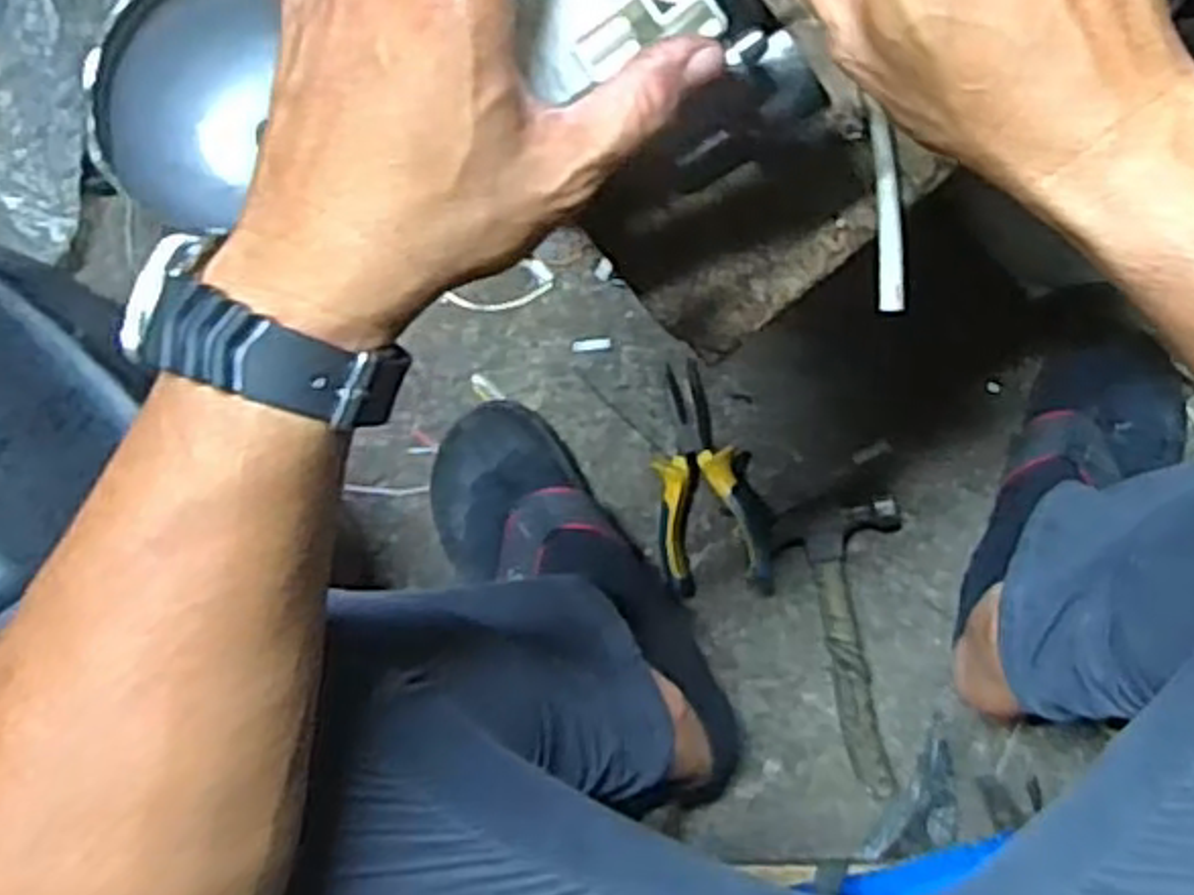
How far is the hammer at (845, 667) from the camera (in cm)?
80.9
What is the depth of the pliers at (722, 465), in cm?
79.7
